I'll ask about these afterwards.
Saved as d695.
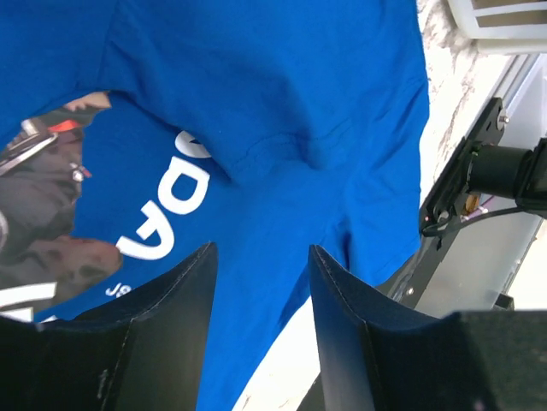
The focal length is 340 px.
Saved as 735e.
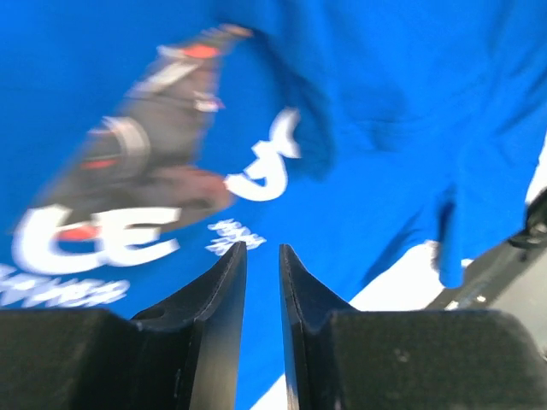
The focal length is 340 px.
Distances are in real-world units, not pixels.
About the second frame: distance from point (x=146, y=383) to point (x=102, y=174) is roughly 11 cm
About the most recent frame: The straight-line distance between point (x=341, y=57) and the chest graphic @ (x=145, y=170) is 11 cm.
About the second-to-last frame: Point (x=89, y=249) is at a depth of 16 cm.
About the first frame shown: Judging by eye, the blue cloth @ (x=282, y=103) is 18 cm from the camera.
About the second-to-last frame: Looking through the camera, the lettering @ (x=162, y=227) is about 18 cm away.
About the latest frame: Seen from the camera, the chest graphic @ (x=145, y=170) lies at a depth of 15 cm.
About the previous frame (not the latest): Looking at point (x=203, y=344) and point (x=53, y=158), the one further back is point (x=53, y=158).
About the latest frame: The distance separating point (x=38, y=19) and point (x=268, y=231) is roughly 13 cm.
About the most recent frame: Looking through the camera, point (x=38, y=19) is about 11 cm away.
